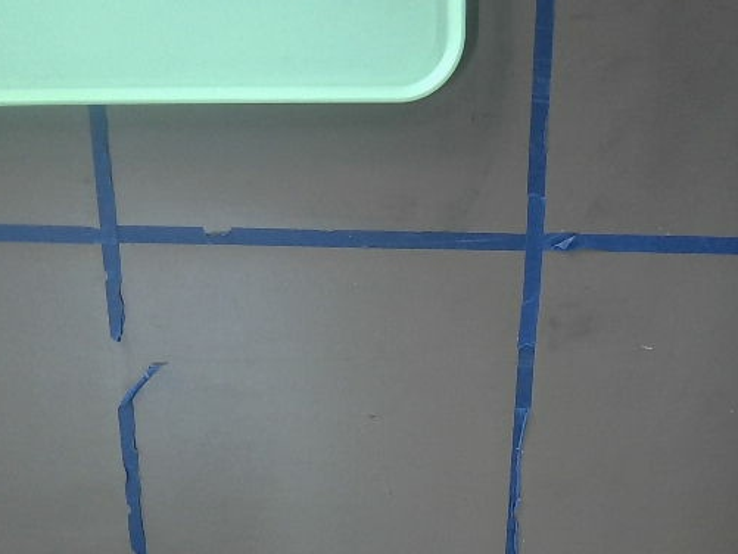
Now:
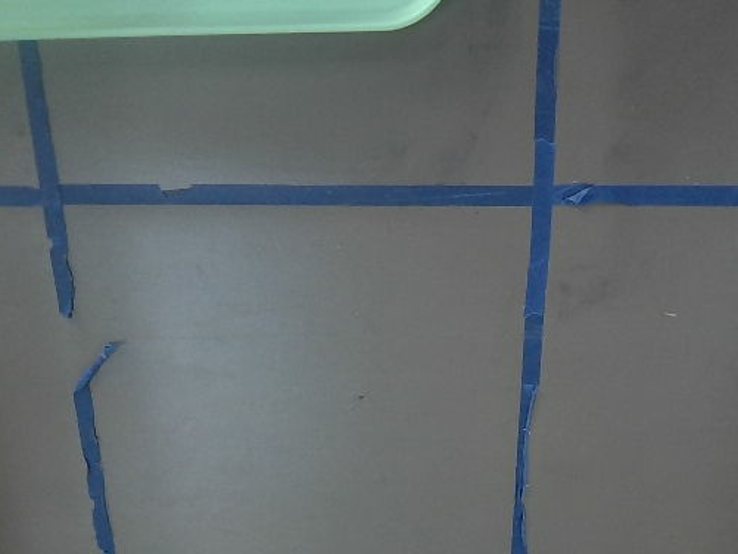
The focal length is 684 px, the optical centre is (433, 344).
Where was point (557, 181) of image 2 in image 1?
[547, 230]
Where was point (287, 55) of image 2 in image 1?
[317, 120]
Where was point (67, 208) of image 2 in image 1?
[122, 246]
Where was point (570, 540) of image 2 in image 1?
[559, 551]
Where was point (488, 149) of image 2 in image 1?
[487, 202]
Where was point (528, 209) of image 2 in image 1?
[521, 254]
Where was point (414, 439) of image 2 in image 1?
[419, 456]
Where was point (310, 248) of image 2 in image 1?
[331, 284]
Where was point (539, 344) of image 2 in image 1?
[531, 371]
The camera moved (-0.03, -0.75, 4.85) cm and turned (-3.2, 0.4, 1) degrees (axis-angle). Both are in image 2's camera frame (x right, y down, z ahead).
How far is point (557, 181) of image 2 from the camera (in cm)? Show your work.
Match in image 1: (547, 230)
Lens distortion: small
With the camera's turn undone = (547, 230) rotated by (3.2, -0.4, -1) degrees = (541, 189)
Disparity in x = 541 - 557 = -16 px
Pixels from centre = 541 - 433 = 108 px
Depth = (focal length * move right - pixels from centre * move ahead) / disparity = (684 * (-0.03) - 108 * 4.85) / (-16) = (-20.52 - 523.8) / (-16) = -544.32 / (-16) = 34.0 cm
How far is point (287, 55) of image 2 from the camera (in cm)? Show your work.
Match in image 1: (317, 120)
Lens distortion: small
With the camera's turn undone = (317, 120) rotated by (3.2, -0.4, -1) degrees = (305, 79)
Disparity in y = 79 - 55 = 24 px
Pixels from centre = 79 - 344 = -265 px
Depth = (focal length * move down - pixels from centre * move ahead) / disparity = (684 * (-0.75) - (-265) * 4.85) / 24 = (-513 - (-1285.25)) / 24 = 772.25 / 24 = 32.2 cm
